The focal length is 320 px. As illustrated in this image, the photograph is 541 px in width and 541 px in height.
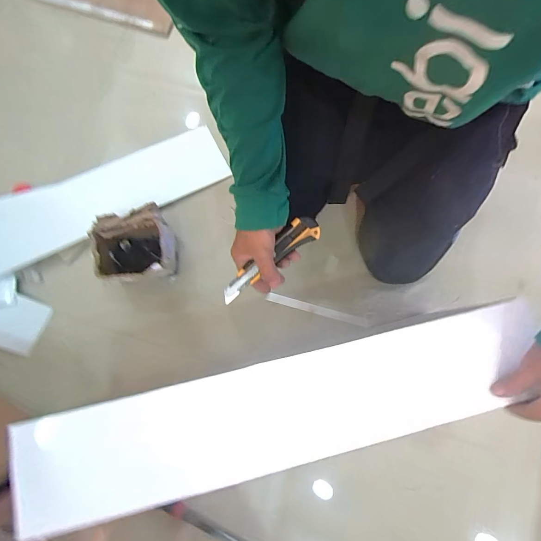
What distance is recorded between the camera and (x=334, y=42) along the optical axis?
296 millimetres

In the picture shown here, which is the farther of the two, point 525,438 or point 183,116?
point 183,116

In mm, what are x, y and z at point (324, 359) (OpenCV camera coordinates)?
(68, 115, 417)

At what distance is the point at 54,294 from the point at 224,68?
1.844ft

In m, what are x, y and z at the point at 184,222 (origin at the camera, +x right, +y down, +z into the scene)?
(-0.189, -0.105, 0.696)

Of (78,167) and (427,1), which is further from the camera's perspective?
(78,167)

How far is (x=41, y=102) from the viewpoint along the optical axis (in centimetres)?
115.6

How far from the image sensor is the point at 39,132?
3.675 ft

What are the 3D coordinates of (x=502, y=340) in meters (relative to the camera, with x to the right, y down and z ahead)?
(0.293, 0.089, 0.418)

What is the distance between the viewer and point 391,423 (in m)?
0.395

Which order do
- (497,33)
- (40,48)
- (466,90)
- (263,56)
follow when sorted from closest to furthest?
(497,33), (466,90), (263,56), (40,48)

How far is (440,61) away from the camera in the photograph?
225 millimetres

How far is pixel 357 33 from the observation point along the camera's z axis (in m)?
0.265

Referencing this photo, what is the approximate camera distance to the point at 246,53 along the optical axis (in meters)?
0.351

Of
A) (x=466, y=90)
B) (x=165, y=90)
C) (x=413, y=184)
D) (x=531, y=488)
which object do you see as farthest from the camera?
(x=165, y=90)

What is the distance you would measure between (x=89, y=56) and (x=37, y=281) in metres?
1.381

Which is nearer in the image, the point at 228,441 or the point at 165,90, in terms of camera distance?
the point at 228,441

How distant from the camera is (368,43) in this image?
26.6cm

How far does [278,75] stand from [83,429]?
482mm

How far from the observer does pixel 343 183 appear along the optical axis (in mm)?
536

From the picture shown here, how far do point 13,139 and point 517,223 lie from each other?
4.696 feet

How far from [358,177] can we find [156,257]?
1.432 feet
